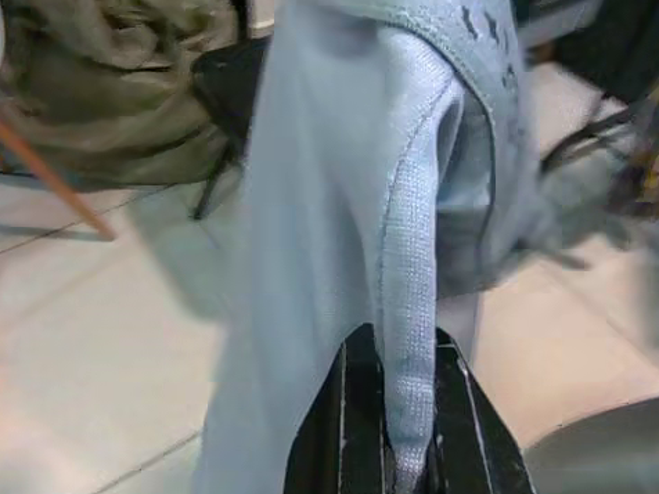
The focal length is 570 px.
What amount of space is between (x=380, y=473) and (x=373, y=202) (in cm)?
3.9

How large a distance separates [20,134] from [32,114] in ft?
0.147

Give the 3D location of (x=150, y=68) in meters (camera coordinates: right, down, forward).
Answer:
(-0.320, -0.320, 1.023)

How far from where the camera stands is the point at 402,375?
0.073 meters

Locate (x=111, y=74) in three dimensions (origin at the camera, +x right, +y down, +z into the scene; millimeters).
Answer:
(-376, -298, 986)

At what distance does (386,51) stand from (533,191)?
4.8cm

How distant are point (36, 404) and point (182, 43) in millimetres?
670

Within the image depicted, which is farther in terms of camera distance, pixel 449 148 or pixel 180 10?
pixel 180 10

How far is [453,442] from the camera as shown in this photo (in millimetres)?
69

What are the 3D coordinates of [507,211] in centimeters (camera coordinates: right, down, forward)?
(3.6, -0.7, 11.1)

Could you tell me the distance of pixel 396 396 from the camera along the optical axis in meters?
0.072

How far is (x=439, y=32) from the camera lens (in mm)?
94

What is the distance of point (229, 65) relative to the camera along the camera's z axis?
897 mm

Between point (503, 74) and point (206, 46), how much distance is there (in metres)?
1.054

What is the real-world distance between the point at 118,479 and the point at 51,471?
0.333 ft

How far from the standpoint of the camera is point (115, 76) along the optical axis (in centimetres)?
98.7

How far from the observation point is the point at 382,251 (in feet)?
0.256

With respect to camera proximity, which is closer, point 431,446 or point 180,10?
point 431,446

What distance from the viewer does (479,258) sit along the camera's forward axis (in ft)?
0.391

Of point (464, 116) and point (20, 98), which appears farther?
point (20, 98)

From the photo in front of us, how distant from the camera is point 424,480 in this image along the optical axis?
0.069 m
